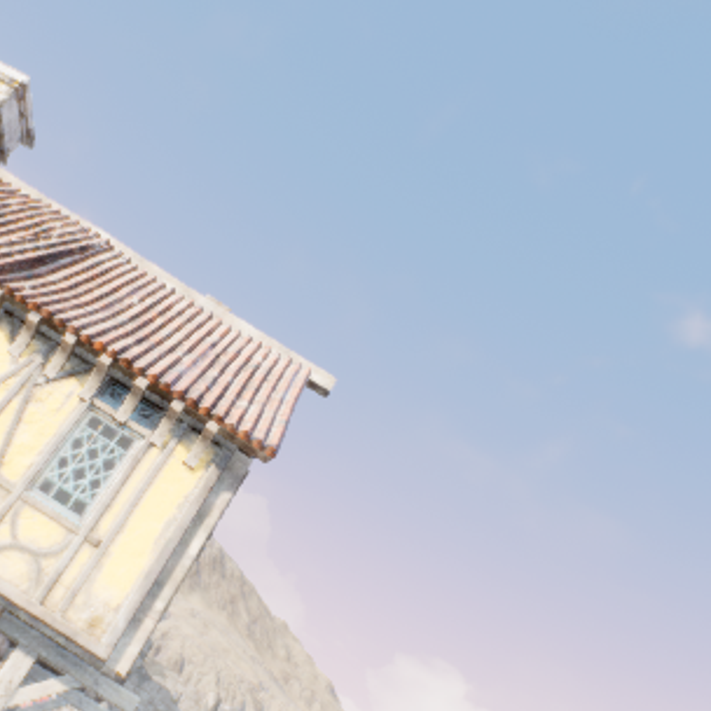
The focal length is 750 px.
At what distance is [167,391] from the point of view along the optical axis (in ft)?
28.7

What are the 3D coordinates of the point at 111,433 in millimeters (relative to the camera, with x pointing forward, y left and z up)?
(8636, 2973, -956)

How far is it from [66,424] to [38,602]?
6.88 feet

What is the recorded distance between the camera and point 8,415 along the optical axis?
8.24 m

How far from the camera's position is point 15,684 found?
728cm

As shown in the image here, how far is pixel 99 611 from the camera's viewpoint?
7617mm

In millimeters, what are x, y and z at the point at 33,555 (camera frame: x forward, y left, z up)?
(7614, 3530, -2201)

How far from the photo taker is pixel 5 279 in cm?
873

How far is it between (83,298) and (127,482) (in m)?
3.11

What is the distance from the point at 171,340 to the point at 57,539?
12.2 ft

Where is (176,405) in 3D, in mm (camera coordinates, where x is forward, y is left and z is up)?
(8768, 2186, -619)

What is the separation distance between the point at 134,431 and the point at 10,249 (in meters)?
3.13

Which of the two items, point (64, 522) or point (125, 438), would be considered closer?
point (64, 522)

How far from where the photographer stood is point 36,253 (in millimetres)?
9882

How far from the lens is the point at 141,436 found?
28.8 feet

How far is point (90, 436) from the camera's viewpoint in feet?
27.9

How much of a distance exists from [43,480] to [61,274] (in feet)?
11.4

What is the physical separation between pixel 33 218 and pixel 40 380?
3866 mm

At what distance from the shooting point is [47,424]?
8.37 meters
